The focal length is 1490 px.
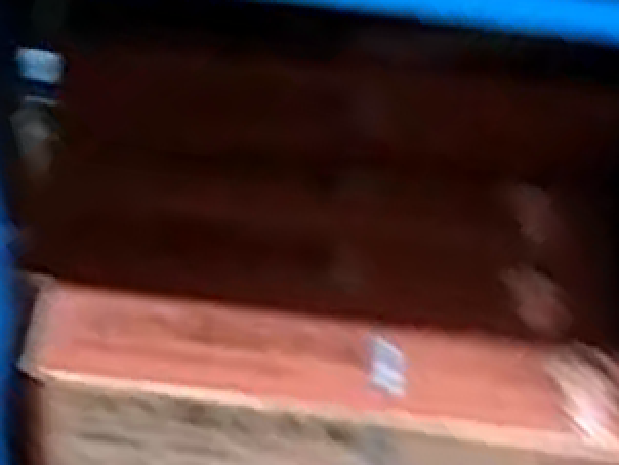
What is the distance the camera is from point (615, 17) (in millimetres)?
434

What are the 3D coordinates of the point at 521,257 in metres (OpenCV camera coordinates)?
(0.091, 0.010, 0.646)

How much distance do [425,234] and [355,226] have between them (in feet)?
0.100

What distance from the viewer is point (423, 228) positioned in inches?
25.45

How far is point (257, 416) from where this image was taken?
0.588 m

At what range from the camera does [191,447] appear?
0.607m

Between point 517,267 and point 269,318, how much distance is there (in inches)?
4.47

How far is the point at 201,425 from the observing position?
59.1cm

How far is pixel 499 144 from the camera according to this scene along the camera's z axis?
653 millimetres

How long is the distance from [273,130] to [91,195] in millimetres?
83

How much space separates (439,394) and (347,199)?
4.02 inches

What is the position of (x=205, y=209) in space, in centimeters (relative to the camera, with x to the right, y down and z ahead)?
(-4.5, -1.0, 64.3)

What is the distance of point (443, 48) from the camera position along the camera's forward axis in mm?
629

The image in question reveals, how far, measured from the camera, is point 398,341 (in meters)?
0.602

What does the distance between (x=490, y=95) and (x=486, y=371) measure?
0.122 m

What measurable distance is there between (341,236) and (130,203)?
9.1 centimetres

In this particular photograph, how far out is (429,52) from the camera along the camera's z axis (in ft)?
2.062

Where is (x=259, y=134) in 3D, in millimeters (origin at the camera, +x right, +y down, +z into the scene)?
(-22, -42, 641)
